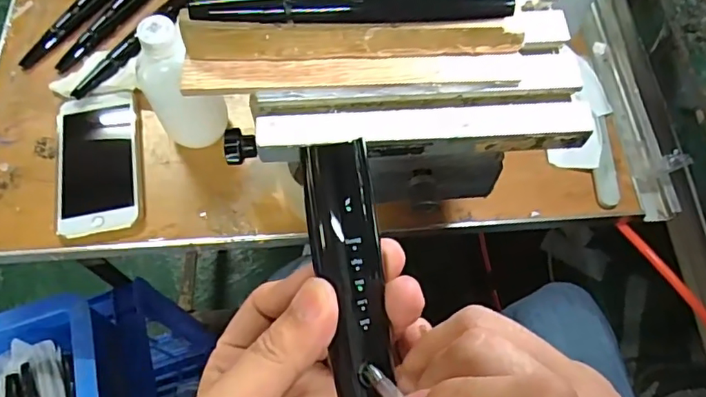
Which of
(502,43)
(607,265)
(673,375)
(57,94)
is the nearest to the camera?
(502,43)

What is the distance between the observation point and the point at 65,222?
511 mm

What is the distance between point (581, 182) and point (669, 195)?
8.5 cm

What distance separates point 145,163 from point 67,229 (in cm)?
9.5

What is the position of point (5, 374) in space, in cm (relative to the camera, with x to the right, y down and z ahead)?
(-37.5, 19.0, 58.5)

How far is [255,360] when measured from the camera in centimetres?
19.7

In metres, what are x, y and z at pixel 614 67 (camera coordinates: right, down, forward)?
(0.293, -0.146, 0.608)

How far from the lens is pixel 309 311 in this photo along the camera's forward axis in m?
0.201

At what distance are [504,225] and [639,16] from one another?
0.262m

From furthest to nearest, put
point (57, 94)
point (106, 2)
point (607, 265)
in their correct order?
1. point (607, 265)
2. point (106, 2)
3. point (57, 94)

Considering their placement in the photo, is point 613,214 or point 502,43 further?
point 613,214

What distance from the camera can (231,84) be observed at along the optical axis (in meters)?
0.316

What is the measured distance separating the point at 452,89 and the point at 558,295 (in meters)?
0.369

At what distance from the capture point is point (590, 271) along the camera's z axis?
3.951 ft

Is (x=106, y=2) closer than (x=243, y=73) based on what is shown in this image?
No

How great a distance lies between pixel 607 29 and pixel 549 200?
0.792 ft

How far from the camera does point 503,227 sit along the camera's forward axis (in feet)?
1.733

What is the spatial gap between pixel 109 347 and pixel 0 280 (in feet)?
2.450

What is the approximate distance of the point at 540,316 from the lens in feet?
1.936

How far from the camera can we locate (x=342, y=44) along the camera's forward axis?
1.016 ft

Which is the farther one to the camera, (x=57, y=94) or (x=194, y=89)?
(x=57, y=94)

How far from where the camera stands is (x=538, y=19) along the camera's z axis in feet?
1.125

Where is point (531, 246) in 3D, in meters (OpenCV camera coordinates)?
(0.395, 0.106, 1.198)
